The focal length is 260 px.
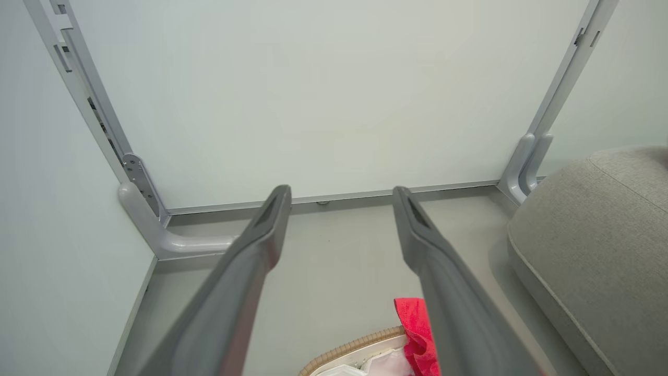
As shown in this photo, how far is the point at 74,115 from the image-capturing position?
321 mm

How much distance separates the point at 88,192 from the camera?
0.34 meters

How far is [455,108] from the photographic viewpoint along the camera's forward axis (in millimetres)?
586

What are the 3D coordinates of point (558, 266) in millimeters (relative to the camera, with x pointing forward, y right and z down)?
(423, 384, 150)

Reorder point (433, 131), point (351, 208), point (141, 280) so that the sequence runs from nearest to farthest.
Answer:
point (141, 280) < point (433, 131) < point (351, 208)

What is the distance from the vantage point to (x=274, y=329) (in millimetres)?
480

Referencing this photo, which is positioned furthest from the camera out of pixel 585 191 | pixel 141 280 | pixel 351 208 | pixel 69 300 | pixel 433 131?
pixel 351 208

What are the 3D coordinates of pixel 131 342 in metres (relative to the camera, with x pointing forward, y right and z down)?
(0.444, -0.375, 0.302)

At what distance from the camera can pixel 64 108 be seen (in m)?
0.30

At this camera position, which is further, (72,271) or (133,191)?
(133,191)

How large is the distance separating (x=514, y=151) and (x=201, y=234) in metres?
0.88

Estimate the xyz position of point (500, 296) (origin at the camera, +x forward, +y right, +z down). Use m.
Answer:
(0.548, 0.364, 0.258)

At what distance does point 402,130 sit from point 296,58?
0.931 feet

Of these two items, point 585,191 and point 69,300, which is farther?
point 585,191

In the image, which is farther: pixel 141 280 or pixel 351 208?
pixel 351 208

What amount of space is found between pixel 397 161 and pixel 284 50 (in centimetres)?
36.7

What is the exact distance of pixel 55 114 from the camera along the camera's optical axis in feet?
0.95

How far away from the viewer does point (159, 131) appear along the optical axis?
485mm

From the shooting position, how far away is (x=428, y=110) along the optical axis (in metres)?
0.58

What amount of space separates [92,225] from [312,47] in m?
0.44

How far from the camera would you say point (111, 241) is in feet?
1.24

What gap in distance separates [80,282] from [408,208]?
0.44 meters

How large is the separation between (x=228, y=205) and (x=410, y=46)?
0.54 meters
